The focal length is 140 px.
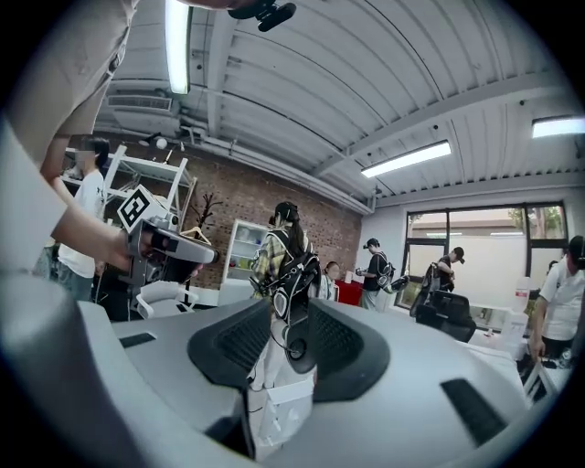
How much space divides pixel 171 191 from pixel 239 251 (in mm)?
1186

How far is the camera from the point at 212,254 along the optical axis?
0.21 metres

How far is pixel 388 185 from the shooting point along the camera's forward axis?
8.241 feet

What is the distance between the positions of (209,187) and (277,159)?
140.5 cm

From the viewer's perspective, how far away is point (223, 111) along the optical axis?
58.38 inches

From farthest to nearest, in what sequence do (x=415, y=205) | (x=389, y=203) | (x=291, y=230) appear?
(x=389, y=203)
(x=415, y=205)
(x=291, y=230)

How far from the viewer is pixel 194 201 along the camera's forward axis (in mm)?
1909

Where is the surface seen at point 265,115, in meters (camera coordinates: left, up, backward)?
(0.373, 1.594, -1.538)

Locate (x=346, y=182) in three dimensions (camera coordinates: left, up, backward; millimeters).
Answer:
(-1217, 1131, -2907)

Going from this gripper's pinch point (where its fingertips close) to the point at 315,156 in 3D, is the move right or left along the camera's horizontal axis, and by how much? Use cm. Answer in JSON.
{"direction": "right", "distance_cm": 41.8}

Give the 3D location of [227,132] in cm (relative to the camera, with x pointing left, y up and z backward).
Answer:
(112.4, 170.1, -193.3)

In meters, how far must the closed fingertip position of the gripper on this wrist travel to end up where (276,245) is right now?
0.76

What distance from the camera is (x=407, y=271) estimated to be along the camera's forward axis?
2605mm

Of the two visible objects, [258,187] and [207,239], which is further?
[258,187]

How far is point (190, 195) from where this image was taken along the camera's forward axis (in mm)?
1810

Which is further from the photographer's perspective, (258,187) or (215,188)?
(258,187)

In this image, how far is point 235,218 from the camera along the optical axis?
221.1 centimetres

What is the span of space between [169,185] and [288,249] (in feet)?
7.28

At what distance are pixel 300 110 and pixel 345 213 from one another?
2.57m

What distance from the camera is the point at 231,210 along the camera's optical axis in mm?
2185

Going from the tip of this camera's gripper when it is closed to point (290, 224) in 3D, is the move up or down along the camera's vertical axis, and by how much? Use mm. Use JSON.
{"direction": "up", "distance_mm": 110}

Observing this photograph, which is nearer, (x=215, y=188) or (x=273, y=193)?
(x=215, y=188)

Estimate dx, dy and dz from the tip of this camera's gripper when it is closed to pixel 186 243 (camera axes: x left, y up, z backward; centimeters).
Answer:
(15.8, 3.6, -7.8)

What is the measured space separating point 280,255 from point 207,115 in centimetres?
237.5

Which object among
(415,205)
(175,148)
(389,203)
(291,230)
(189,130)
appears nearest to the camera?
(291,230)

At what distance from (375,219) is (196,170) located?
13.539 feet

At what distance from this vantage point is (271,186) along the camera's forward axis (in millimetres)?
2486
